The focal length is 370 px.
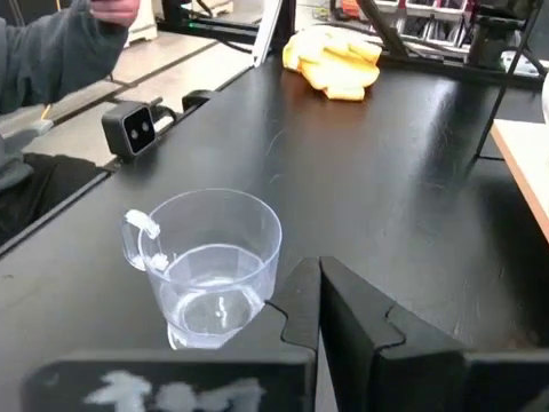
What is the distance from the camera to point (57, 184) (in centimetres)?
69.8

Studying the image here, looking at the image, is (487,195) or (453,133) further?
(453,133)

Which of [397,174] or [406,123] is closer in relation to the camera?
[397,174]

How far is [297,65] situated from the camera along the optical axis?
531 mm

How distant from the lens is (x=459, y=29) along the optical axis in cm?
173.4

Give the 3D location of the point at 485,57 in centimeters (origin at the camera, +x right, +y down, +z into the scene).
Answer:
(34.1, -24.0, 59.1)

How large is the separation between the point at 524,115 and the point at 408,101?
6.15 inches

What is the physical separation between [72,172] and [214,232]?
0.618m

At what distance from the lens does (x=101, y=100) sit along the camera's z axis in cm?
221.9

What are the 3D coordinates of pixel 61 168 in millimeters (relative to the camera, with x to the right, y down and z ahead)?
(-418, -73, 730)

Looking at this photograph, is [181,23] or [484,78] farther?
[181,23]

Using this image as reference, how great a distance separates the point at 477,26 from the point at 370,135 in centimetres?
32.2

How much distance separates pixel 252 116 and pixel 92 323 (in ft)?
1.024

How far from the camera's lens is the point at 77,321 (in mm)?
238

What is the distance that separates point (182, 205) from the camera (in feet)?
0.688

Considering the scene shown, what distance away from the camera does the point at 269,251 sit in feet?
0.683

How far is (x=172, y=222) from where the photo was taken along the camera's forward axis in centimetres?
21.0

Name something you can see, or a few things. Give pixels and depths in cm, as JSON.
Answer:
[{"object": "cup", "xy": [208, 271], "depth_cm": 22.5}]
